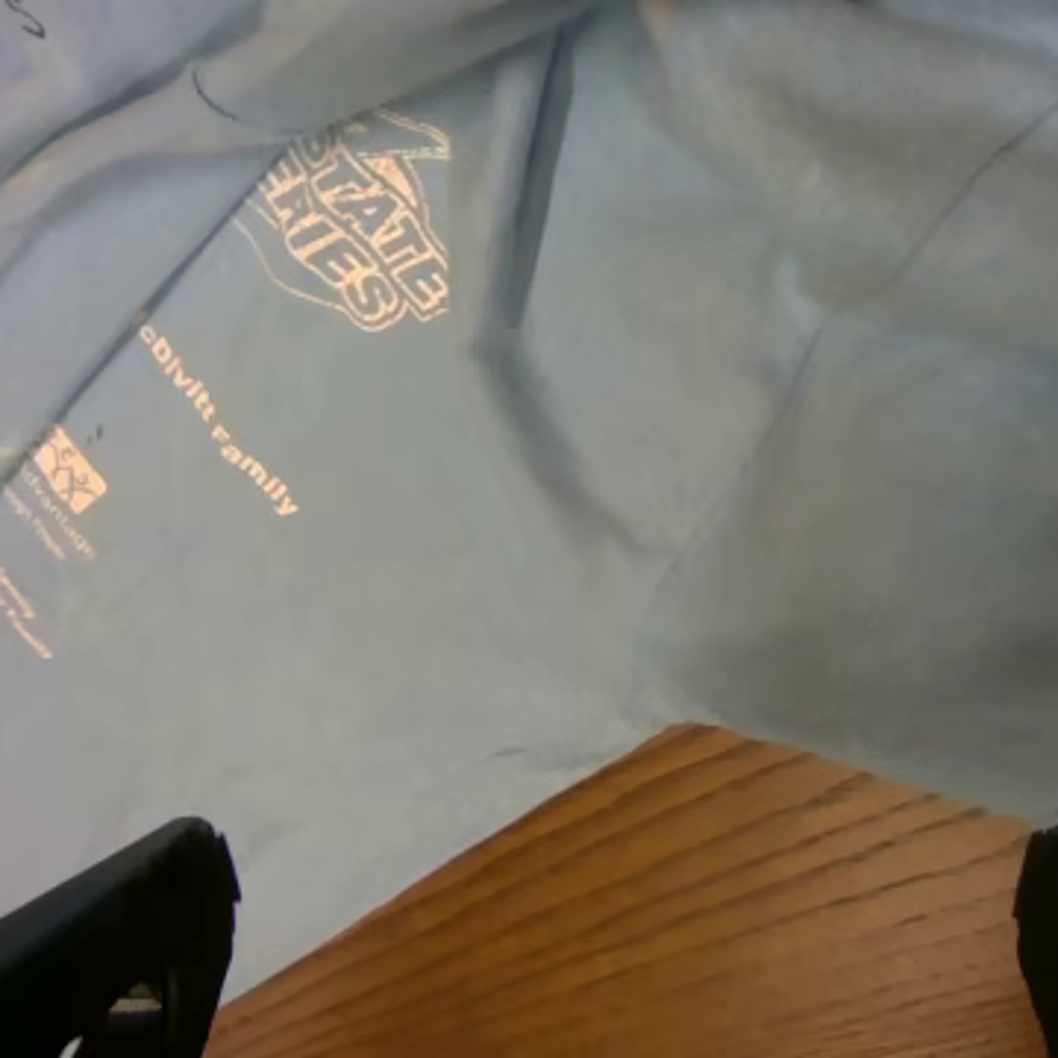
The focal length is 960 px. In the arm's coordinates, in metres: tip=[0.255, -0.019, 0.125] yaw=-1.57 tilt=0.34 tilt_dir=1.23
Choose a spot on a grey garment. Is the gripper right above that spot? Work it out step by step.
Grey garment: pixel (862, 380)
Where the gripper would land: (813, 502)
Error right in the picture ≈ 0.009 m
Error up in the picture ≈ 0.028 m
Picture right, in the arm's axes = (cos(yaw), sin(yaw)) = (cos(-1.57), sin(-1.57)) = (0.001, -1.000)
Picture up, in the arm's axes = (-sin(yaw), cos(yaw)) = (1.000, 0.001)
Move = error right × picture right + error up × picture up = 0.009 × (0.001, -1.000) + 0.028 × (1.000, 0.001) = (0.028, -0.009) m
Target = tip + move = (0.255, -0.019) + (0.028, -0.009) = (0.283, -0.028) m
Length of the move = √(0.028² + (-0.009)²) = 0.029 m
Lined up (within 0.02 m)? 0.029 ≥ 0.02, so no
